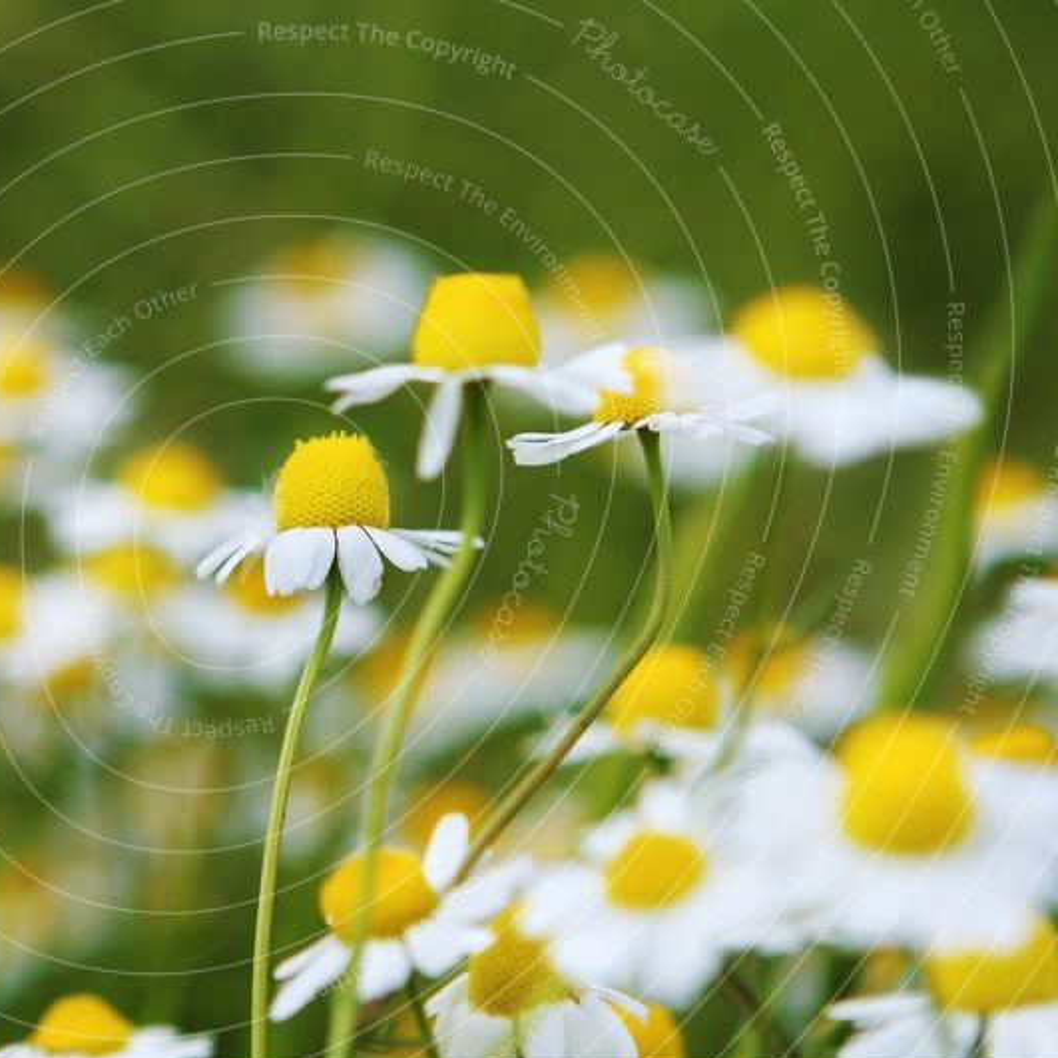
Is the yellow flower center near (903, 786) farther from the camera than the yellow pollen disc near (803, 333), or is it the other way around? -> The yellow pollen disc.
Seen from the camera, which is farther off, point (1015, 503) or point (941, 999)? -> Point (1015, 503).
Report the depth value at the chamomile flower near (835, 381). Report lengths in inches. A rough figure will do. -> 6in.
